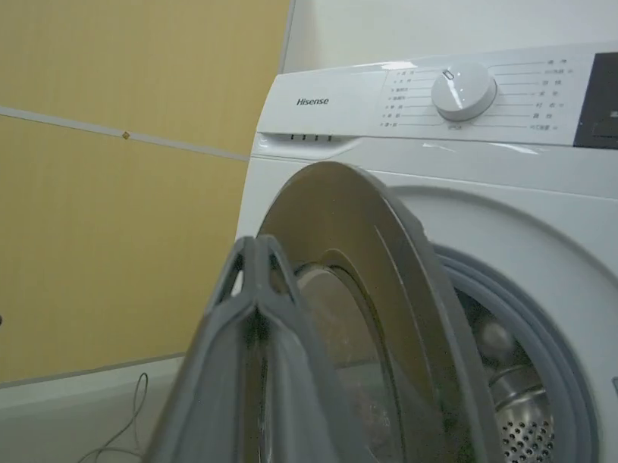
true distance the surface at (131, 76) to the surface at (465, 188):
90.3 centimeters.
spatial distance the surface at (398, 151) to the surface at (311, 23):
106.5 centimeters.
depth difference (the surface at (131, 76) farther than the surface at (451, 120)):
52.1 centimeters.
the surface at (465, 188) camera distance:
38.9 centimeters.
the surface at (139, 199) distance from lens:
100.7 centimeters.
